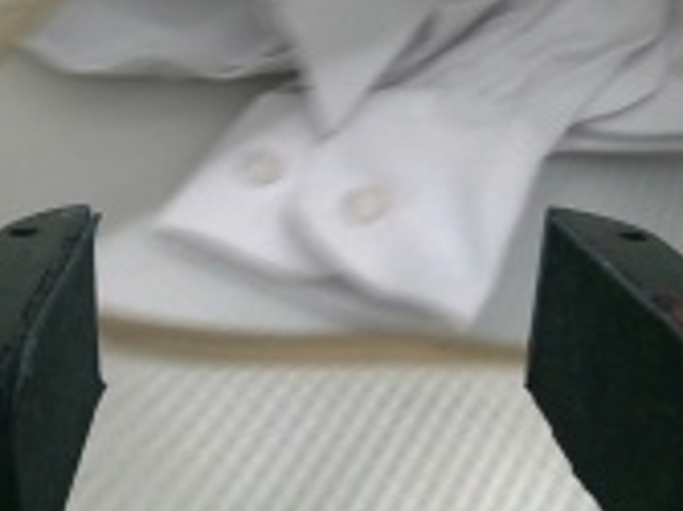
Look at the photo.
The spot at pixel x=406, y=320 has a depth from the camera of 20 cm.
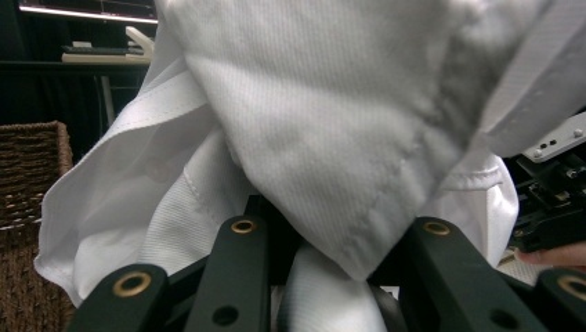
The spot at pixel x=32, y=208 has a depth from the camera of 32 cm.
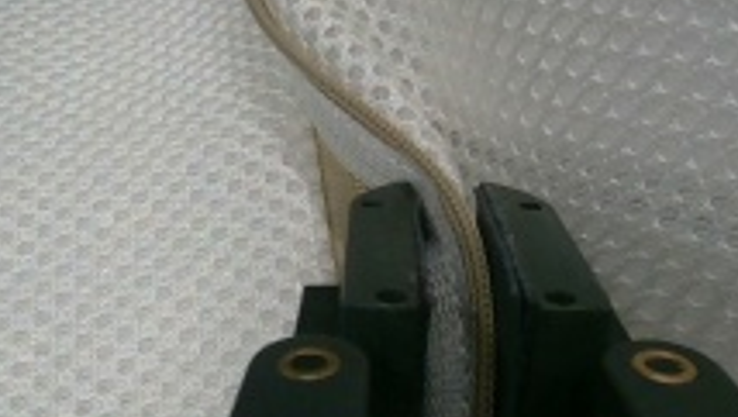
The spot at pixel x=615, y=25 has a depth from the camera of 9 cm.
